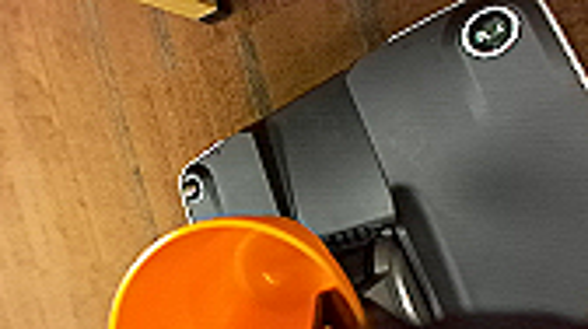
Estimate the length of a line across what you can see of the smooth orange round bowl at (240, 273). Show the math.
Actual size ~ 9.0 cm
Edge pixels: (127, 273), (344, 273)
Size in the image = 344 - 127 = 217 px
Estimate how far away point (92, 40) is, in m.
1.152
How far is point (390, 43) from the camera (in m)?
0.420
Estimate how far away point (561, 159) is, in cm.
34.2
